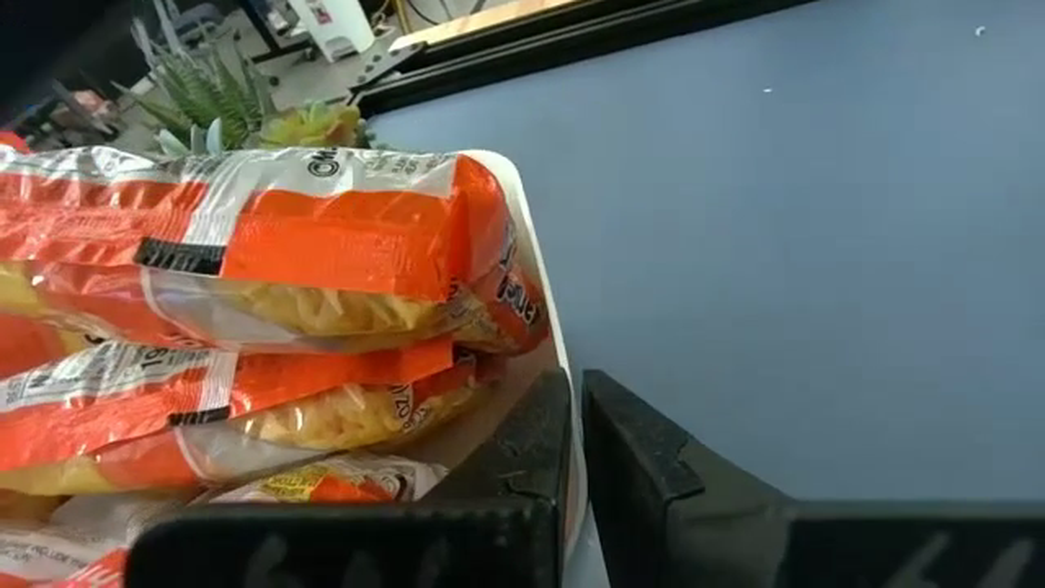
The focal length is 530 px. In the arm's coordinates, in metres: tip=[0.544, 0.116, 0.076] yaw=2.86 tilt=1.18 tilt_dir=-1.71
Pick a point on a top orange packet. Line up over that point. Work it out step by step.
Top orange packet: pixel (296, 250)
Spot straight below the gripper: (641, 532)
Offset right in the picture ≈ -0.034 m
Offset up in the picture ≈ 0.001 m
Picture right, in the arm's axes = (cos(yaw), sin(yaw)) = (cos(2.86), sin(2.86)) = (-0.961, 0.278)
Picture up, in the arm's axes = (-sin(yaw), cos(yaw)) = (-0.278, -0.961)
Move = offset right × picture right + offset up × picture up = -0.034 × (-0.961, 0.278) + 0.001 × (-0.278, -0.961) = (0.032, -0.010) m
Goal = tip + move = (0.544, 0.116) + (0.032, -0.010) = (0.576, 0.106) m
Distance to move = √(0.032² + (-0.010)²) = 0.034 m
Lined up before the move (within 0.02 m)? 0.034 ≥ 0.02, so no
